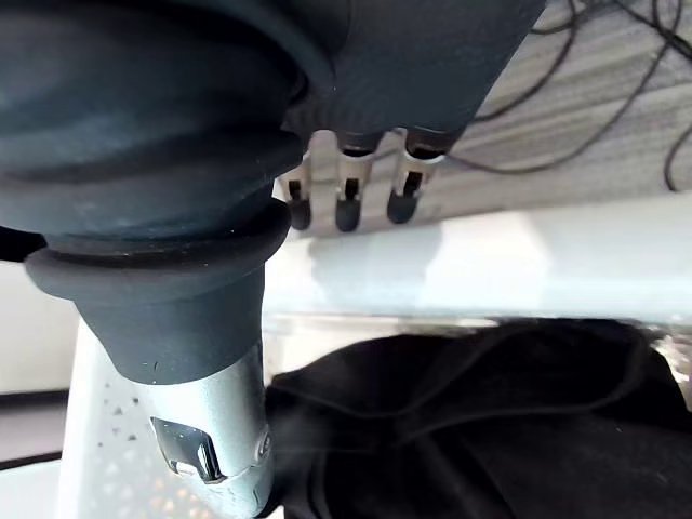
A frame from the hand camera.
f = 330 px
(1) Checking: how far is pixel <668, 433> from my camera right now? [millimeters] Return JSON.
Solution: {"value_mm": 116}
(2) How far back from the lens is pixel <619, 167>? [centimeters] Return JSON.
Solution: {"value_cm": 52.2}
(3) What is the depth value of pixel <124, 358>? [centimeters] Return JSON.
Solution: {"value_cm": 6.5}
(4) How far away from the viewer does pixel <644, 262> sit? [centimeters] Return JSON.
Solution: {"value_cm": 9.0}
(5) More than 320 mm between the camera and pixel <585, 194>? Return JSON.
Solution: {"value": true}
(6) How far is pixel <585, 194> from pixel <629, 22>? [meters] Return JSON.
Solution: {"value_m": 0.302}
